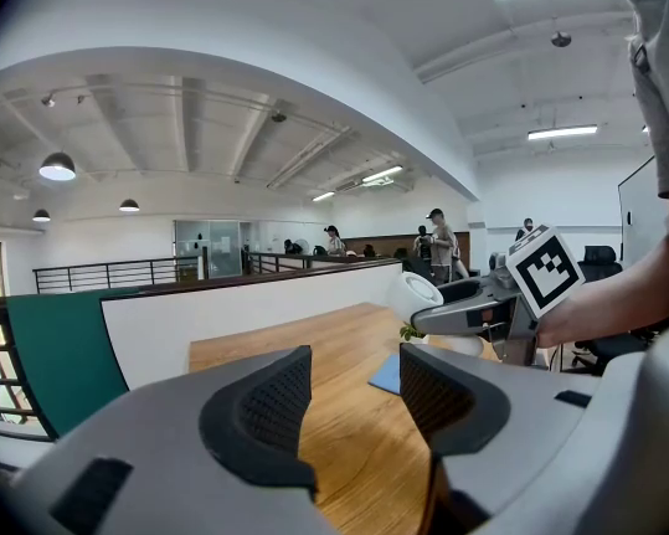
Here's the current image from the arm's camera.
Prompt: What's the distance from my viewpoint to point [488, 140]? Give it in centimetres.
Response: 271.6 cm

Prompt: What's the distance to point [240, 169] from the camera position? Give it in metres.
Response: 4.889 m

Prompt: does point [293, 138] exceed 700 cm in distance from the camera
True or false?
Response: false

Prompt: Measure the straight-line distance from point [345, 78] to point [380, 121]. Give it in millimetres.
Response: 454 mm

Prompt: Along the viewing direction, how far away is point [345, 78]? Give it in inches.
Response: 41.5 in

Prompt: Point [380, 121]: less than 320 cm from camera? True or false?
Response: true

